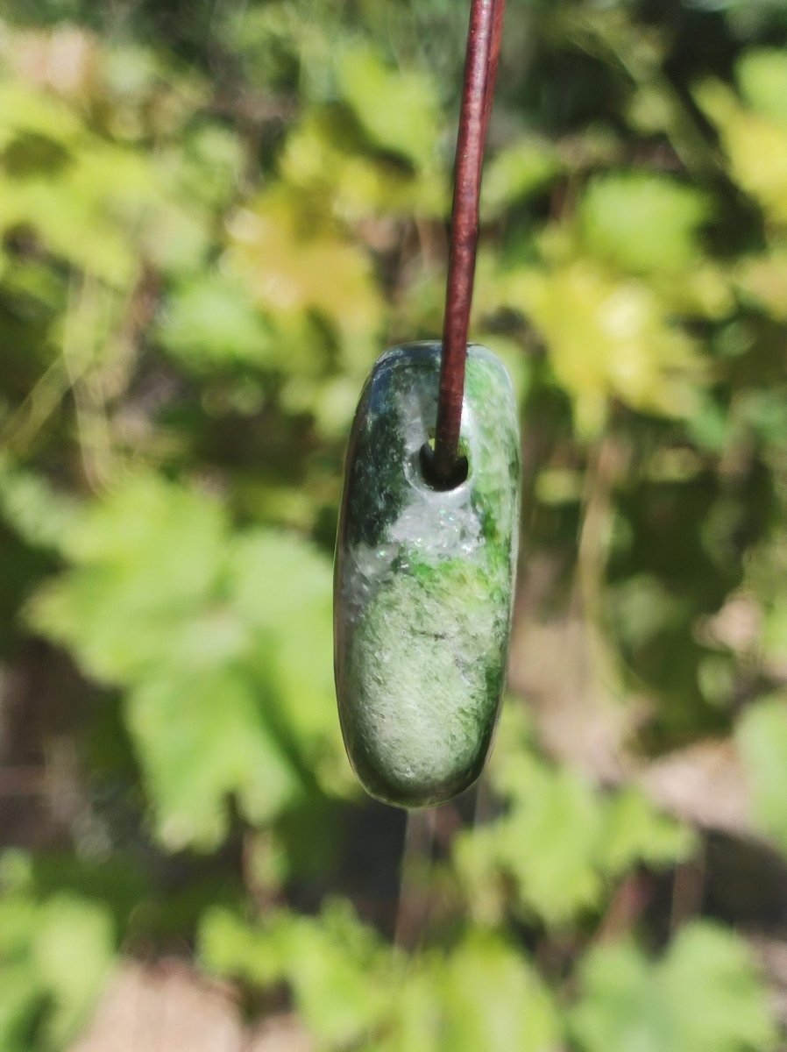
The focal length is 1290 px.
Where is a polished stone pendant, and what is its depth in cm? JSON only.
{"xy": [425, 579], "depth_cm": 11.1}
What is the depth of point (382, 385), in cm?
11.1
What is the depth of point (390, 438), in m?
0.11
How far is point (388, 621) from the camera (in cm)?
11.2
